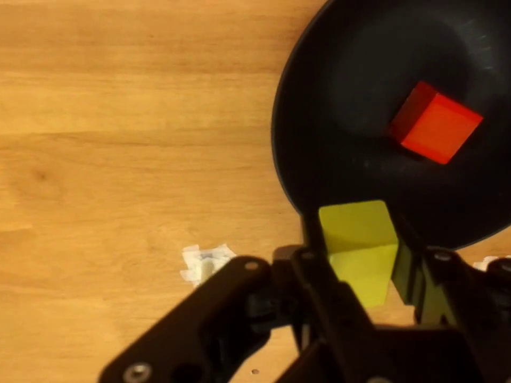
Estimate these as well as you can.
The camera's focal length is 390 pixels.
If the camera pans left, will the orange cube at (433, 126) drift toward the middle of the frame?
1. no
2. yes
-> 1. no
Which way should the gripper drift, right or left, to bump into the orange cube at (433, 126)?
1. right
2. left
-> 1. right
